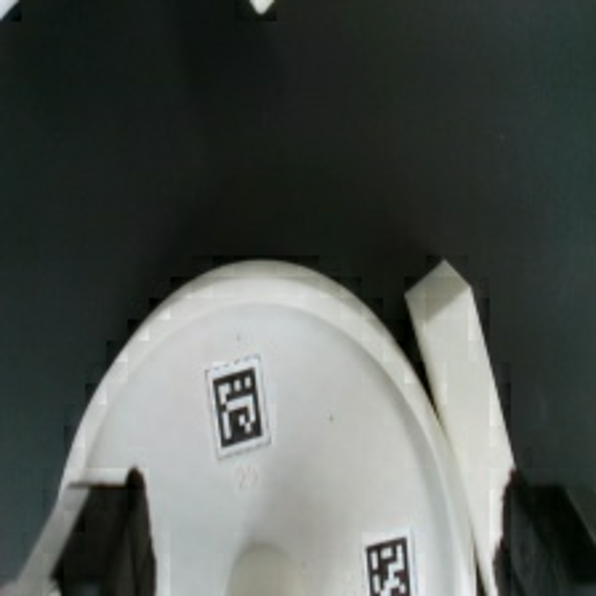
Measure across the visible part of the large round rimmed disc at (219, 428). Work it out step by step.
True span ~ 15.8 cm
Endpoints: (81, 428), (437, 428)
Span in pixels = 437 - 81 = 356 px
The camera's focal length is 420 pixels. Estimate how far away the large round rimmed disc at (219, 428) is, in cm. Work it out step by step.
Depth = focal length * true span / span in pixels = 420 * 15.8 / 356 = 18.6 cm
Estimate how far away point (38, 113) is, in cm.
18.7
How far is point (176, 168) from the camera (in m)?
0.190
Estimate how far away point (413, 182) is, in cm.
19.2
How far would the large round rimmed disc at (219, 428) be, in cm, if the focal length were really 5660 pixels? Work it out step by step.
Depth = focal length * true span / span in pixels = 5660 * 15.8 / 356 = 251.2 cm
